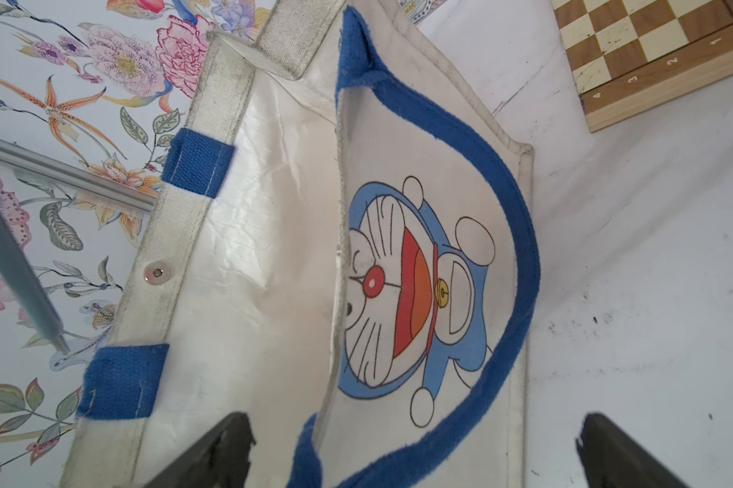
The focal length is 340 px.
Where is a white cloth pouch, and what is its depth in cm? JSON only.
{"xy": [304, 192], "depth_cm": 28.8}
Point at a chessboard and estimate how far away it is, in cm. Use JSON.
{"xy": [666, 19], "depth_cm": 26.5}
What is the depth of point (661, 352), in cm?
23.1
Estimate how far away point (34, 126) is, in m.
0.659
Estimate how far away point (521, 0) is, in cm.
40.3
